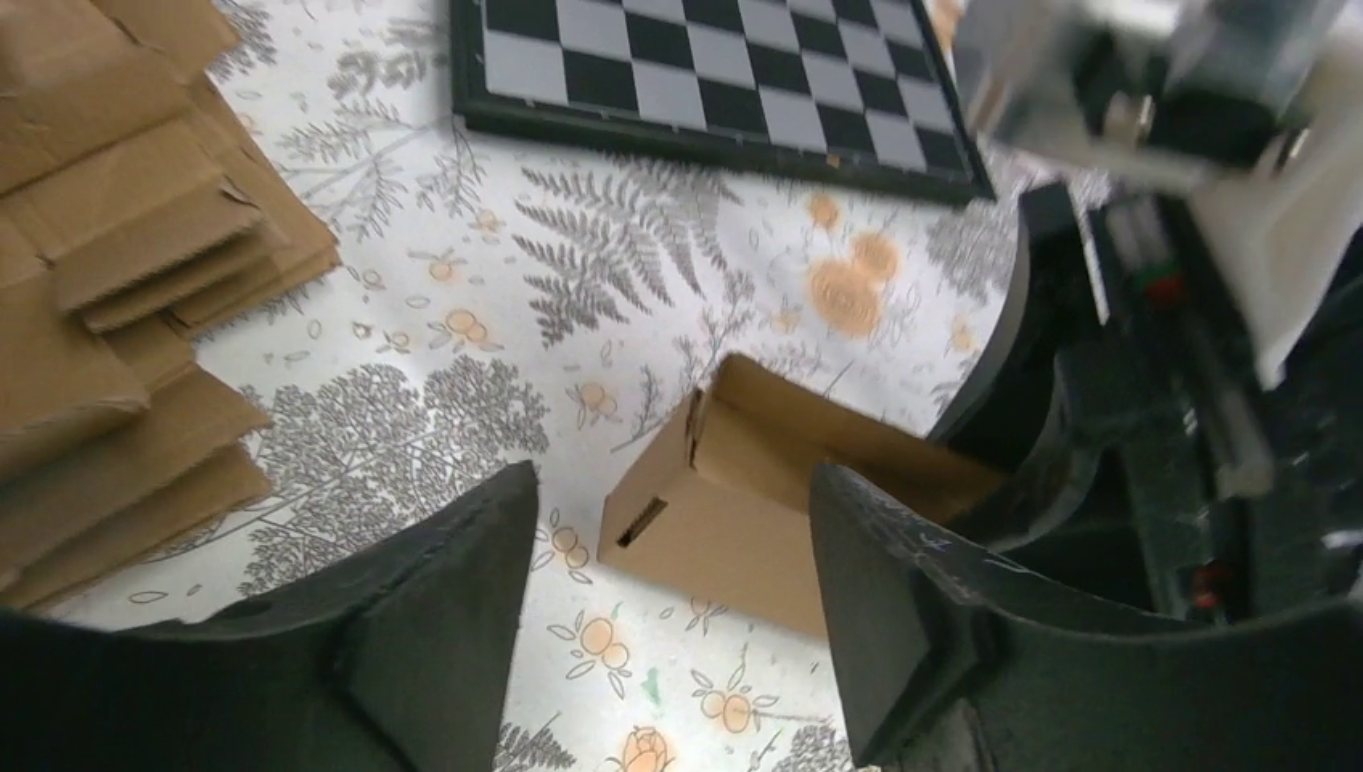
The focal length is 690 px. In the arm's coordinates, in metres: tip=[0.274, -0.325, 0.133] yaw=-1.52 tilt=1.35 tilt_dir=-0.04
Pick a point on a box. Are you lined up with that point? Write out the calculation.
Box: pixel (708, 505)
Spot straight below the gripper: (549, 584)
Error right in the picture ≈ 0.026 m
Error up in the picture ≈ 0.009 m
Picture right, in the arm's axes = (cos(yaw), sin(yaw)) = (cos(-1.52), sin(-1.52)) = (0.051, -0.999)
Picture up, in the arm's axes = (-sin(yaw), cos(yaw)) = (0.999, 0.051)
Move = error right * picture right + error up * picture up = 0.026 * (0.051, -0.999) + 0.009 * (0.999, 0.051) = (0.010, -0.026) m
Goal = tip + move = (0.274, -0.325) + (0.010, -0.026) = (0.284, -0.351) m
Distance to move = sqrt(0.010^2 + (-0.026)^2) = 0.028 m
Lined up (within 0.02 m)? 0.028 >= 0.02, so no
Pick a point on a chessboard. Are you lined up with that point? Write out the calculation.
Chessboard: pixel (773, 87)
Spot straight below the gripper: (549, 584)
Error right in the picture ≈ 0.093 m
Error up in the picture ≈ 0.269 m
Picture right, in the arm's axes = (cos(yaw), sin(yaw)) = (cos(-1.52), sin(-1.52)) = (0.051, -0.999)
Picture up, in the arm's axes = (-sin(yaw), cos(yaw)) = (0.999, 0.051)
Move = error right * picture right + error up * picture up = 0.093 * (0.051, -0.999) + 0.269 * (0.999, 0.051) = (0.273, -0.079) m
Goal = tip + move = (0.274, -0.325) + (0.273, -0.079) = (0.547, -0.404) m
Distance to move = sqrt(0.273^2 + (-0.079)^2) = 0.284 m
Lined up (within 0.02 m)? 0.284 >= 0.02, so no
